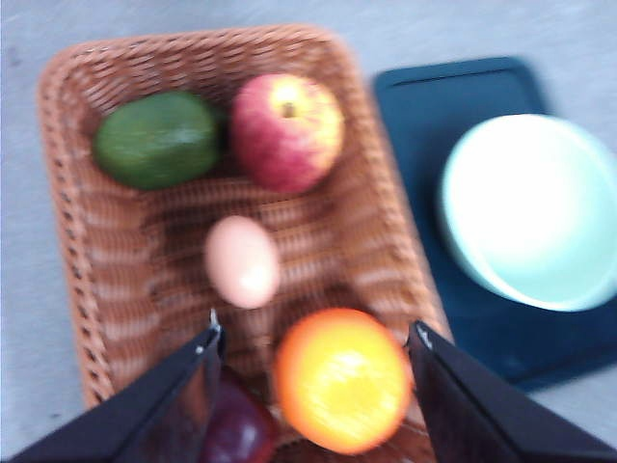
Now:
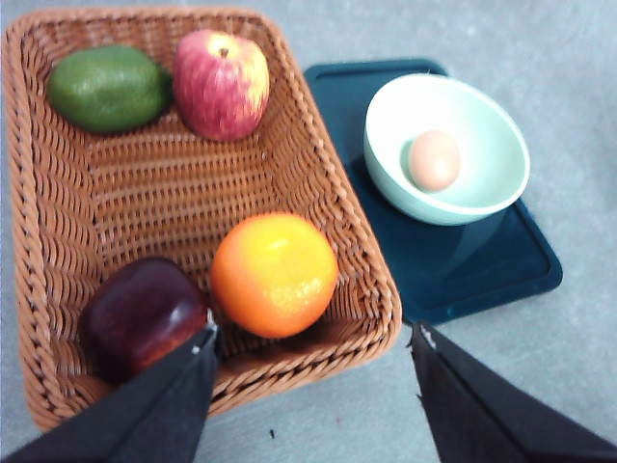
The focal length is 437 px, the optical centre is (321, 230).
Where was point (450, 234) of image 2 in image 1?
hidden
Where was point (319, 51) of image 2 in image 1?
[392, 48]
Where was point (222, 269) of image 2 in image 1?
[285, 383]
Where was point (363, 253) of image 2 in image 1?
hidden
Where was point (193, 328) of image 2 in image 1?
[257, 453]
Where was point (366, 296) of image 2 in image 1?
hidden
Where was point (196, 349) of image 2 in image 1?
on the gripper
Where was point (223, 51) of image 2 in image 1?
[287, 107]
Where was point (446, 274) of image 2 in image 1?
[511, 342]
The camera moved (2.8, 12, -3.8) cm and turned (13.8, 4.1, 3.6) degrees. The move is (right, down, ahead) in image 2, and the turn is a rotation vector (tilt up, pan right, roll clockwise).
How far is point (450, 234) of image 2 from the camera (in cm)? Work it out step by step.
Same point in image 1: hidden, so can't triangulate
Estimated depth: about 37.8 cm
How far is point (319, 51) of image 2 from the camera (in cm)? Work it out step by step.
Same point in image 1: (392, 48)
Lens distortion: small
With the camera's turn undone = (392, 48) rotated by (-13.8, -4.1, -3.6) degrees = (349, 160)
Shift in y = 160 - 51 = 109 px
Pixels from centre = 160 - 230 = -70 px
Depth = (focal length * move down - pixels from centre * move ahead) / shift = (437 * 12 - (-70) * (-3.8)) / 109 = (5244 - 266) / 109 = 4978 / 109 = 45.7 cm
